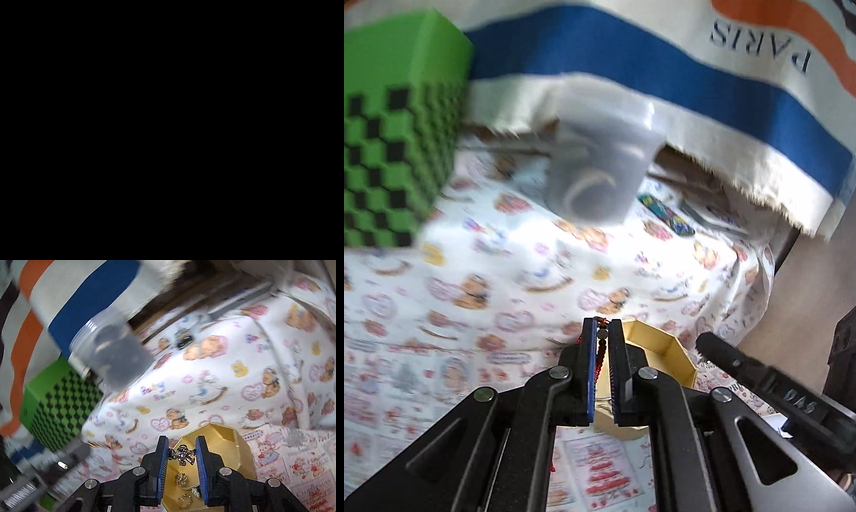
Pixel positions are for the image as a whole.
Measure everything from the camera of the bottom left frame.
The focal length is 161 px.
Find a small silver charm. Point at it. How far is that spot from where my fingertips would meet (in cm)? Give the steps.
Where the fingertips would meet: pixel (183, 443), depth ≈ 12.9 cm
Small silver charm: pixel (182, 455), depth ≈ 11.8 cm
Ahead = object depth - fingertip depth = 11.8 - 12.9 = -1.1 cm
Right of the fingertips ≈ 0.0 cm
Down from the fingertips ≈ 0.7 cm
Distance = √(ahead² + right² + down²) = √((-1.1)² + 0.0² + 0.7²) = 1.3 cm
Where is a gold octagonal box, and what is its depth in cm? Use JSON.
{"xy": [223, 439], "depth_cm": 22.1}
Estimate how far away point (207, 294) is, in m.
0.215
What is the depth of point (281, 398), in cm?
17.8
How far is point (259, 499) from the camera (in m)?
0.062
